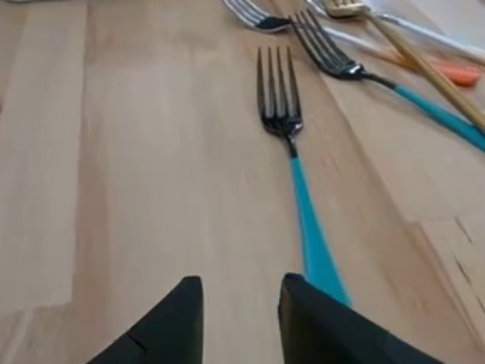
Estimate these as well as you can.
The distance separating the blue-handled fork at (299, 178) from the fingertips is 11.2 cm.
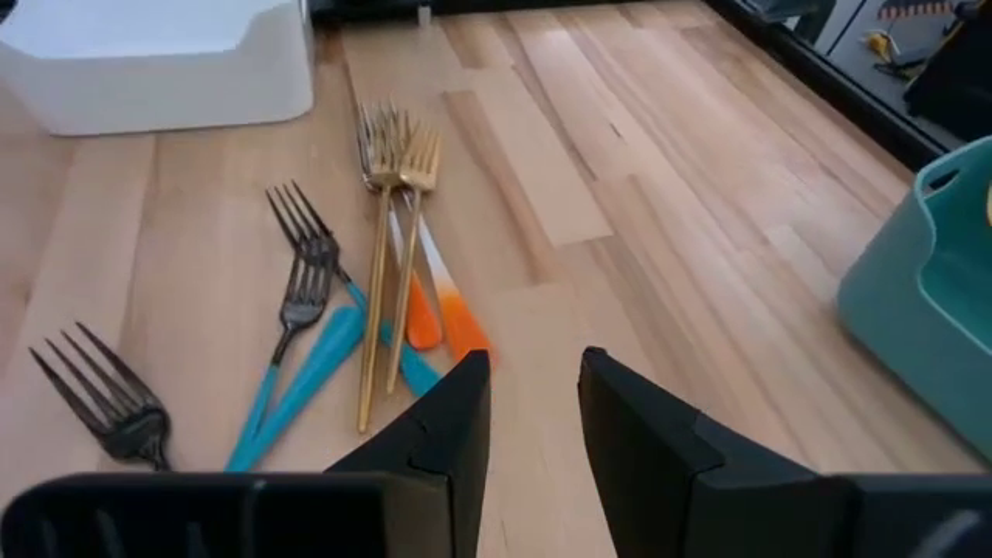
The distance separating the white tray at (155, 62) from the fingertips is 33.1 cm.
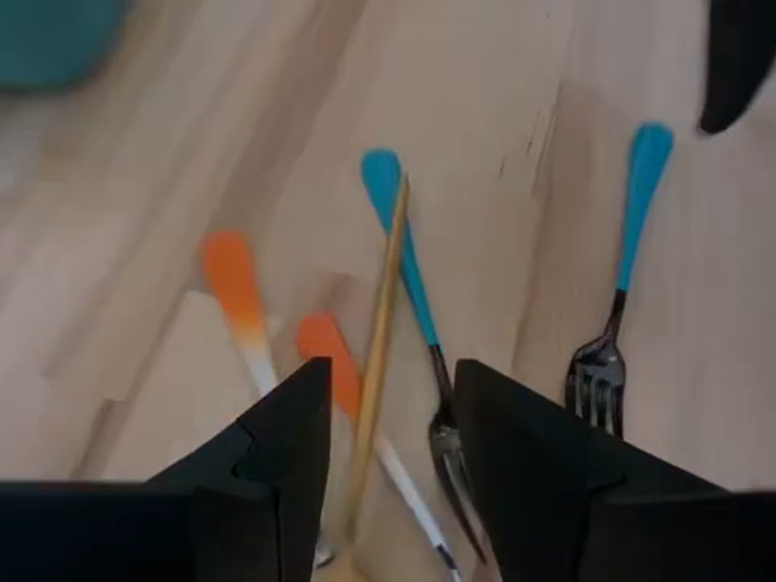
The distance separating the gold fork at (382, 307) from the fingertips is 10.3 cm.
